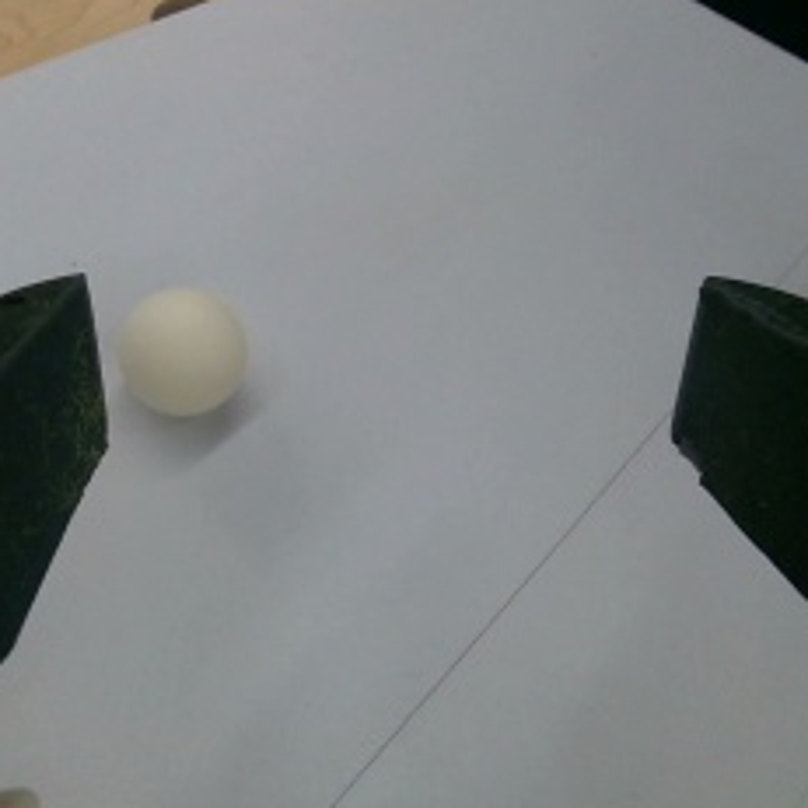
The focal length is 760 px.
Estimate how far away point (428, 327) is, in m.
0.285
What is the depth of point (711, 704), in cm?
22.0
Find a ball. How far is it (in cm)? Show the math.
Position in the image: (183, 348)
Opposite edges: (120, 353), (250, 353)
Span in pixels = 250 - 120 = 130 px
True span ≈ 3.8 cm
Distance from the camera = focal length × true span / span in pixels = 760 × 3.8 / 130 = 22.2 cm
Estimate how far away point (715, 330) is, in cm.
9.7
